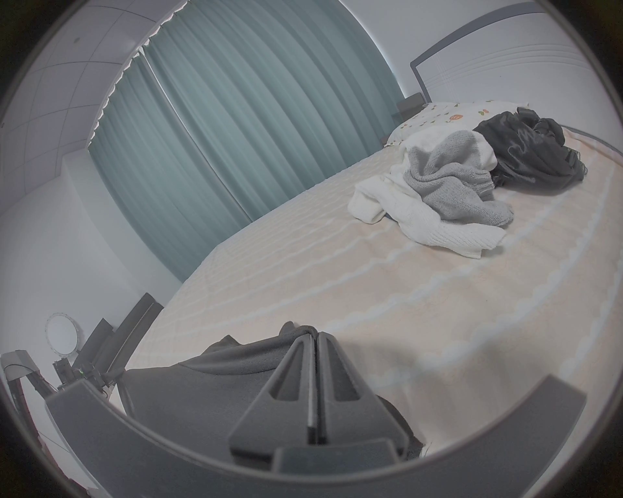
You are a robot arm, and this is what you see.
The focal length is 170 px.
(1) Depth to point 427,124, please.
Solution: 51.7 cm.
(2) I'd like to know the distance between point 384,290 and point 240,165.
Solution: 156.5 cm.
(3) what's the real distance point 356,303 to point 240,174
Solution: 155.2 cm.
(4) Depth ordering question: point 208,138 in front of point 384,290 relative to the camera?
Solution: No.
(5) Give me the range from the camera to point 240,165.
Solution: 134.1 cm.
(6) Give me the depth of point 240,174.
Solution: 138.1 cm.
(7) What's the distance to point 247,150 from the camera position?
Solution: 127.1 cm.
